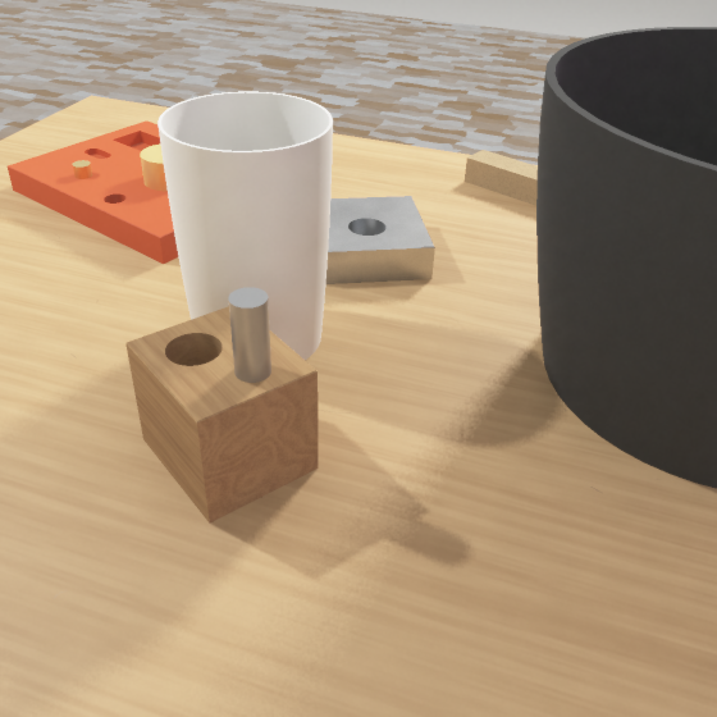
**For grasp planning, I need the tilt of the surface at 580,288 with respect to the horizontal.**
approx. 80°

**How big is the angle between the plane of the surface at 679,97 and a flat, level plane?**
approx. 84°

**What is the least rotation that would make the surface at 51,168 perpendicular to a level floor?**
approx. 90°

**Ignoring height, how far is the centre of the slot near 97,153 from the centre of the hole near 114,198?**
approx. 0.081 m

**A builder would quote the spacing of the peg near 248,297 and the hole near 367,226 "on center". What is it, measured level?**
approx. 0.195 m

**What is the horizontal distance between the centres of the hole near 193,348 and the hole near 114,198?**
approx. 0.232 m

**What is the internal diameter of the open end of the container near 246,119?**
approx. 0.075 m

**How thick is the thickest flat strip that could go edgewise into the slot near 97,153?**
approx. 0.012 m

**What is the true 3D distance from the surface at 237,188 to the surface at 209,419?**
approx. 0.104 m

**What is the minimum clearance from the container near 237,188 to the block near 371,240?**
approx. 0.027 m

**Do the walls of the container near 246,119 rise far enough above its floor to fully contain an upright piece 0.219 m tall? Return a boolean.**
false

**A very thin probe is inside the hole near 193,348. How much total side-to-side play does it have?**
approx. 0.023 m

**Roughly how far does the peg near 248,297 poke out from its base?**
approx. 0.034 m

